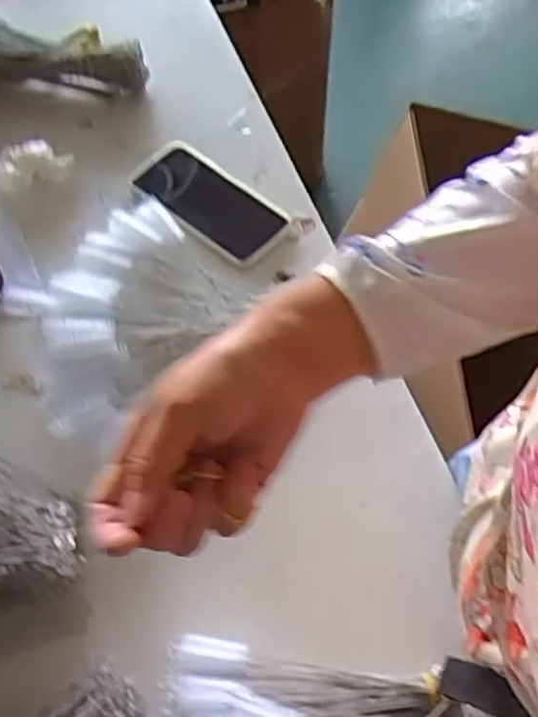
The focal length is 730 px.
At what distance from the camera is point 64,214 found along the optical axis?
0.794 metres

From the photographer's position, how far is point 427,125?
3.405ft

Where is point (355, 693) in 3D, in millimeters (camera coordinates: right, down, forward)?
(62, 242, 496)

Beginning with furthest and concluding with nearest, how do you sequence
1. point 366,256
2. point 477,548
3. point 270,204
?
point 270,204
point 477,548
point 366,256

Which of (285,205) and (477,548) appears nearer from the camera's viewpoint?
(477,548)

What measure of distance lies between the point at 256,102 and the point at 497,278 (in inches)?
22.53

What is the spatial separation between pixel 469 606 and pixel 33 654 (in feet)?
1.079

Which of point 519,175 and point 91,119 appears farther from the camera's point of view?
point 91,119

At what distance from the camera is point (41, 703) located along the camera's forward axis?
51.5 cm

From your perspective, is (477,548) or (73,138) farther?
(73,138)

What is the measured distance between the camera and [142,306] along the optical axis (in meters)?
0.673

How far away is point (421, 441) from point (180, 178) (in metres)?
0.371

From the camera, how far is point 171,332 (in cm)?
66.1

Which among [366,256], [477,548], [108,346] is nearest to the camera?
[366,256]

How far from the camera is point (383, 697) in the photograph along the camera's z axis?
19.47 inches

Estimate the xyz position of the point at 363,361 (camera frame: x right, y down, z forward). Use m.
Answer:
(0.049, 0.004, 0.377)

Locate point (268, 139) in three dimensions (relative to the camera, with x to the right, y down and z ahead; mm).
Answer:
(2, -231, 851)

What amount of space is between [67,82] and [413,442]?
21.36 inches

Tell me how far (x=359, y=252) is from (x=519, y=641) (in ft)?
0.638

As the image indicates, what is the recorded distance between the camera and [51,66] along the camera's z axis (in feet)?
2.749

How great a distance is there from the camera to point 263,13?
1.376 metres

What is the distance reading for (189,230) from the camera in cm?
74.9

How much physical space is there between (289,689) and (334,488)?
0.179 meters
